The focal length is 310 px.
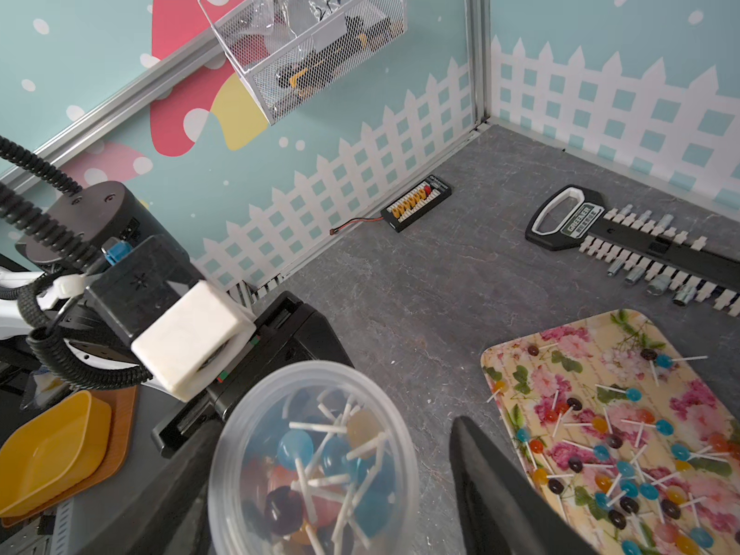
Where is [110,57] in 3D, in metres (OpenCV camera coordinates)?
(-0.380, -0.300, 0.405)

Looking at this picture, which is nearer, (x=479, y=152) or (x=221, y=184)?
(x=221, y=184)

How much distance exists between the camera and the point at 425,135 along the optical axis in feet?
2.608

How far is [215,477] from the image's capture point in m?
0.076

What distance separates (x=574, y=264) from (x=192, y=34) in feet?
2.245

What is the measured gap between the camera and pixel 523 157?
0.687 metres

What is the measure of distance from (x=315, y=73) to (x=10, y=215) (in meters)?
0.428

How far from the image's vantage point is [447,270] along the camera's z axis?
1.957ft

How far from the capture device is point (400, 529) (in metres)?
0.079

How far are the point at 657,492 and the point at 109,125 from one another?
2.692 ft

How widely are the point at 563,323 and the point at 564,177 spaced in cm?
28.8

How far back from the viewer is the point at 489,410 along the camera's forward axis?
45.7 cm

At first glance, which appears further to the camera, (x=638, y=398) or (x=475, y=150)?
(x=475, y=150)

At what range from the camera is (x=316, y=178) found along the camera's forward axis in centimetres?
69.8

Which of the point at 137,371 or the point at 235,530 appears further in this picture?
the point at 137,371

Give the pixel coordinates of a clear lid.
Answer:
(312,385)

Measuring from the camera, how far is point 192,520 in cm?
7.8

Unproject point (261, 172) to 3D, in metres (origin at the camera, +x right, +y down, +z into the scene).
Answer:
(-0.229, -0.205, 0.620)
